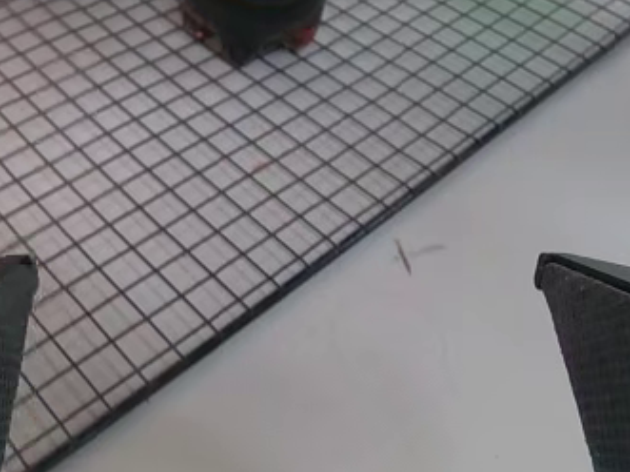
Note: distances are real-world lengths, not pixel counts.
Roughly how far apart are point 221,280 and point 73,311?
0.150 ft

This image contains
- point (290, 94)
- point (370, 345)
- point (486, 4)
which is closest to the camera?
point (370, 345)

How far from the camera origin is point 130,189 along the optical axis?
9.93 inches

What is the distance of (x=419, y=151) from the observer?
0.278 m

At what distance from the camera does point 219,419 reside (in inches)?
7.98

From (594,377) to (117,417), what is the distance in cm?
13.8

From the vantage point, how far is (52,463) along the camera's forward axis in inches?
7.41

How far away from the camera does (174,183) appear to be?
256 millimetres

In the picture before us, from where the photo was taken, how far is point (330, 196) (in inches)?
10.19

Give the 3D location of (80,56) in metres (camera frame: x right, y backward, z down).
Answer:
(-0.095, -0.295, -0.073)

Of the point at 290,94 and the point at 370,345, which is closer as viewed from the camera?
the point at 370,345

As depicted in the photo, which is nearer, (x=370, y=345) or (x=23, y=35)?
(x=370, y=345)

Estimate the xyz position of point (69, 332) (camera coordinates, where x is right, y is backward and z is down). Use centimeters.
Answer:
(-7.2, -21.4, 2.8)

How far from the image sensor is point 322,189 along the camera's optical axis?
0.857 feet

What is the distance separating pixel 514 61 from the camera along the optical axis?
319mm

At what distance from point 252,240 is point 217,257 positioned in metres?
0.013

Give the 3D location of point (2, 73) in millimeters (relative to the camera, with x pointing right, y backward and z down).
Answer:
(-124, -284, -65)

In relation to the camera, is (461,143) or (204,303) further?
(461,143)

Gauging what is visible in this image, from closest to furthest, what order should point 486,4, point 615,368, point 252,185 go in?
point 615,368, point 252,185, point 486,4

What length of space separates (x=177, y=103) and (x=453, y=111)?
0.105 meters

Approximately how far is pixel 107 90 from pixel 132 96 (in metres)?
0.011

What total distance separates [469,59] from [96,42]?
154 mm

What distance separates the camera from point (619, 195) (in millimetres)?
273
